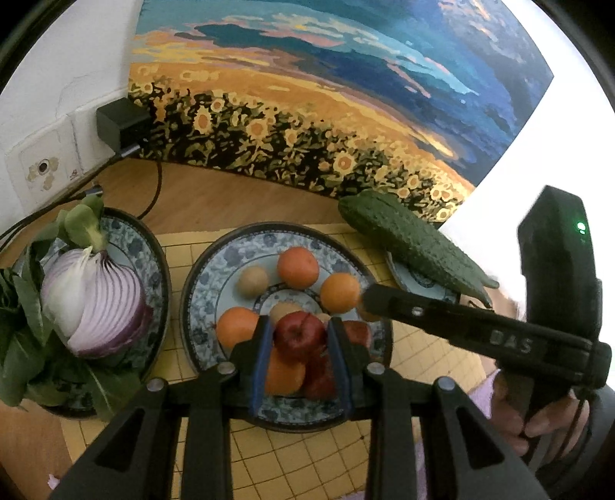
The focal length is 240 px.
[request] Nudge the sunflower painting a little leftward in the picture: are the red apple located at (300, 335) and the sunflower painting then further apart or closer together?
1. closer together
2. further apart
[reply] 1. closer together
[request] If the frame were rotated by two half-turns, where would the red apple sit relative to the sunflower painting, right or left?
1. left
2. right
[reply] 1. left
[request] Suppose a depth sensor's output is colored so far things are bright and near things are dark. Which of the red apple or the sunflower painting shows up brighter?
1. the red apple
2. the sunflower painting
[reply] 2. the sunflower painting
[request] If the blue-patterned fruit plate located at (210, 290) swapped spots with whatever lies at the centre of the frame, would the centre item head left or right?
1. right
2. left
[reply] 2. left
